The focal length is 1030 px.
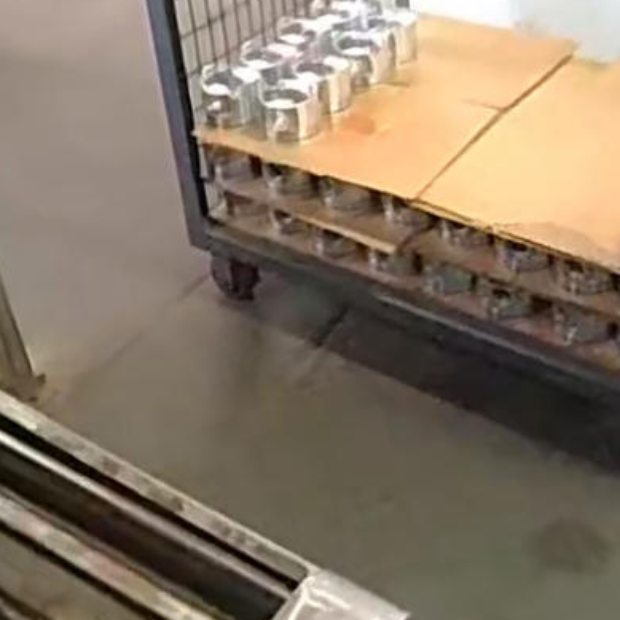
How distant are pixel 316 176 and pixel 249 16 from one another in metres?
0.377

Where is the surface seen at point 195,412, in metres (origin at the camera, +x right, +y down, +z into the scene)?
(-0.249, 0.220, 2.312)

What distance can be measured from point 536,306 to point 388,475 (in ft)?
1.650

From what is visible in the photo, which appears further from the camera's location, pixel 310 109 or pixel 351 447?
pixel 351 447

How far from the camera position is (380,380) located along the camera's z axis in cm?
204.4

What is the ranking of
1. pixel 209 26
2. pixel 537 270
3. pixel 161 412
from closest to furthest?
pixel 537 270 → pixel 209 26 → pixel 161 412

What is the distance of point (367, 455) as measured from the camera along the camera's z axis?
6.848ft

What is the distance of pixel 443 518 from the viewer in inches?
77.46

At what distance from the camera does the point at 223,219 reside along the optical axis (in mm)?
2078

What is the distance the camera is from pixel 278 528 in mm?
2199

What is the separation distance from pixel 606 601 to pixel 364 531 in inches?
20.41

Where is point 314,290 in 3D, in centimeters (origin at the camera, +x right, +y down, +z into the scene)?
(1.0, -3.9, 206.6)

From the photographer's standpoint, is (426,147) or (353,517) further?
(353,517)

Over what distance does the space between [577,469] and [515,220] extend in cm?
46.2

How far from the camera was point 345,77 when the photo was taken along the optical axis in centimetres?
195.3

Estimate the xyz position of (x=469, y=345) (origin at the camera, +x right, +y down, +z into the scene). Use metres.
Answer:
(0.292, 0.064, 1.885)

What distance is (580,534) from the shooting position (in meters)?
1.775

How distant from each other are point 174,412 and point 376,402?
1.694ft

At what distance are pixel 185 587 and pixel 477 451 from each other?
3.470 feet

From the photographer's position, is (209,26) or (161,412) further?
(161,412)

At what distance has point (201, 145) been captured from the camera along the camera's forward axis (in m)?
1.982

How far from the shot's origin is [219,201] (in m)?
2.061

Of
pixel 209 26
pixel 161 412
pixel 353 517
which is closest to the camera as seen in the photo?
pixel 209 26
